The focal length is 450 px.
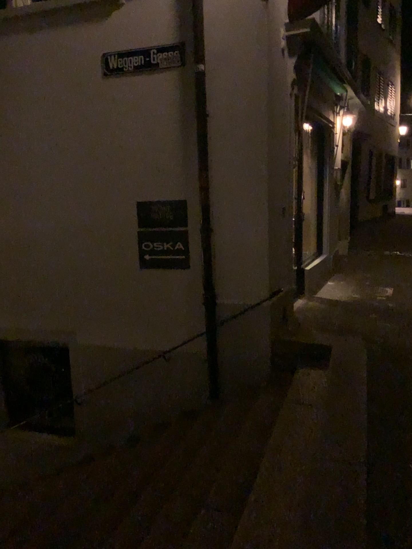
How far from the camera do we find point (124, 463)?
436cm

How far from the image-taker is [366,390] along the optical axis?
331cm

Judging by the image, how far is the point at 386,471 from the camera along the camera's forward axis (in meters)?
2.33

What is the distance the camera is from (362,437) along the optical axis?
267cm

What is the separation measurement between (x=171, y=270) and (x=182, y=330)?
652 mm

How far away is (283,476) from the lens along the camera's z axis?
259cm

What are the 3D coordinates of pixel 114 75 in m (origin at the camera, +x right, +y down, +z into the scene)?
(-0.91, -1.92, 4.51)

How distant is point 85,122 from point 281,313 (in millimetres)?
2850

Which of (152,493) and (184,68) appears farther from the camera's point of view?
(184,68)

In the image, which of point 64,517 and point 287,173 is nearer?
point 64,517

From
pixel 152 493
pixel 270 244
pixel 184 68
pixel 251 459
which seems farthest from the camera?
pixel 270 244

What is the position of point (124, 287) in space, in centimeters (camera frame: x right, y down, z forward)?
(-87, 20, 489)

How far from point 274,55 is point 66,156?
235cm

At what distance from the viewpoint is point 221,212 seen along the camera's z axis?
14.5ft

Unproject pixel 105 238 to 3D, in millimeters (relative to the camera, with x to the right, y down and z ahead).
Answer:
(-1070, -326, 4863)

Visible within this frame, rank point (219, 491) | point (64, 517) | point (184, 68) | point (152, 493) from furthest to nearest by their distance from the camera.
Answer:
point (184, 68), point (64, 517), point (152, 493), point (219, 491)

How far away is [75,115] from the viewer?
4.71 metres

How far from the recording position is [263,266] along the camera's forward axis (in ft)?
14.9

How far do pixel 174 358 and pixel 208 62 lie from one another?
299 cm

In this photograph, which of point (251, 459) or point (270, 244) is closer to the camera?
point (251, 459)

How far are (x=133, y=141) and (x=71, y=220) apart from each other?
3.72ft

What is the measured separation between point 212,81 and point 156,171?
1.00 meters

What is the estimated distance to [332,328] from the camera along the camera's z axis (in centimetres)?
476
